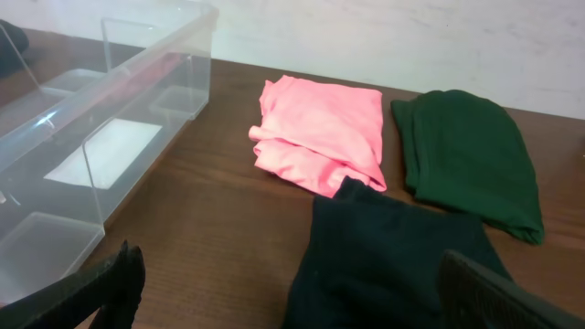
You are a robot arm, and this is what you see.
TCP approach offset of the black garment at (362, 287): 9 cm
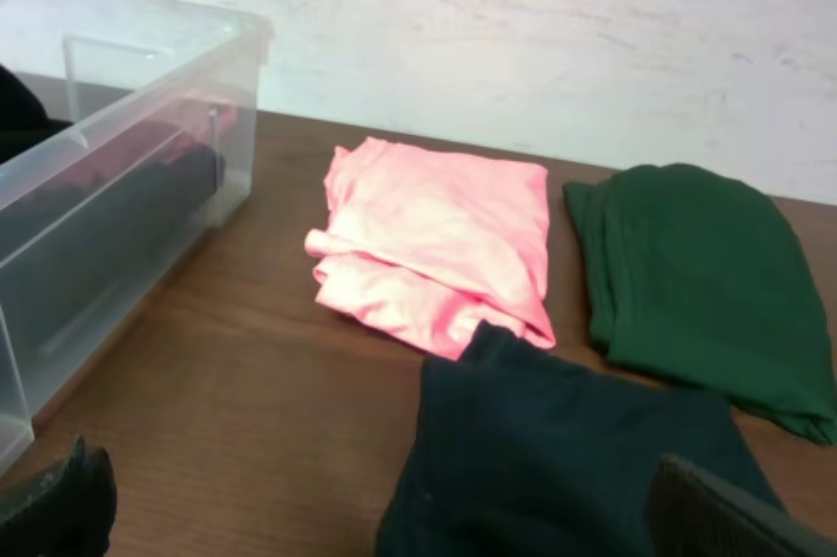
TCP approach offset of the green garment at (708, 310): 24 cm
